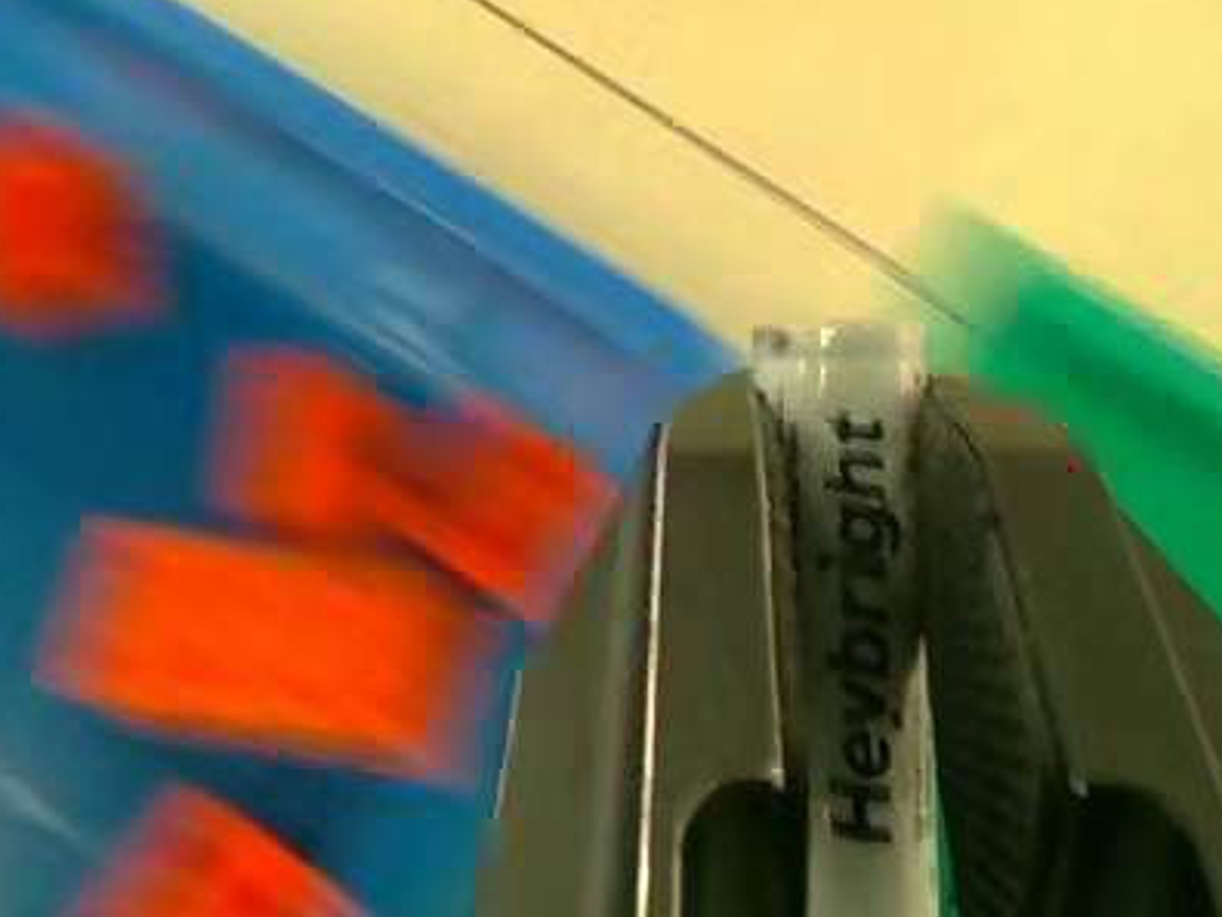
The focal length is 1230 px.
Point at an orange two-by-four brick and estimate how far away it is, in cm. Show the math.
Position in the image: (340, 656)
Edges: (59, 601), (484, 678)
Apparent size = √((484 − 59)² + (678 − 601)²) = 432 px
Real size ≈ 7.6 cm
Distance from the camera = focal length × real size ÷ apparent size = 1230 × 7.6 ÷ 432 = 21.6 cm
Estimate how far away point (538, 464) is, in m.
0.224
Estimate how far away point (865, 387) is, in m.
0.090
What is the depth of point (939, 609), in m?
0.083
